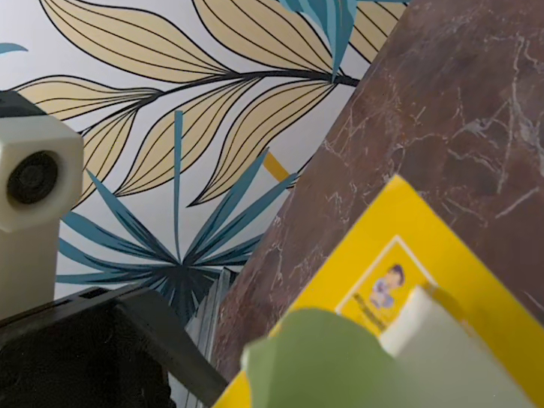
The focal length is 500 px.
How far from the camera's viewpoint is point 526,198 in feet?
0.686

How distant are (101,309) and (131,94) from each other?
38.9 cm

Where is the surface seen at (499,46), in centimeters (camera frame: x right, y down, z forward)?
(12.2, -8.0, 27.6)

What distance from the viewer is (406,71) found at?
0.382 metres

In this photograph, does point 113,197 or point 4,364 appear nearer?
point 4,364

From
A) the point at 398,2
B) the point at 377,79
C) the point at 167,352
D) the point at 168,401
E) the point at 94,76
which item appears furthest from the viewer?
the point at 94,76

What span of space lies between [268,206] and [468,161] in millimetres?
372

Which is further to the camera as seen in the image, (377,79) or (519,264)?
(377,79)

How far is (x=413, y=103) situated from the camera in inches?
13.62

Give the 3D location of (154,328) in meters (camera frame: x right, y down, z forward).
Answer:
(-0.046, 0.044, 0.197)

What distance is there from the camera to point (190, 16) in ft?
1.673

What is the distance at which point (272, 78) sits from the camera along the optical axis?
1.772ft

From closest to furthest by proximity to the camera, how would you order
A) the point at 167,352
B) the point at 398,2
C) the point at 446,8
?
the point at 167,352 → the point at 446,8 → the point at 398,2

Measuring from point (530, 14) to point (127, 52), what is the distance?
15.66 inches

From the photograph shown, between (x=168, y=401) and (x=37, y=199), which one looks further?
(x=168, y=401)

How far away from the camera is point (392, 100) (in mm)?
383

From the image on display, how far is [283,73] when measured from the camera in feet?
1.764

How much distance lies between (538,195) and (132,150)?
0.466m

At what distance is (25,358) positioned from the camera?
0.585ft

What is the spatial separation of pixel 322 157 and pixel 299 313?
392 millimetres

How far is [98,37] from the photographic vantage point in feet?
1.702

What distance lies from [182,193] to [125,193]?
0.070 m

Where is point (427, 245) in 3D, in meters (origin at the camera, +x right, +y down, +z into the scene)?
(0.032, 0.008, 0.111)
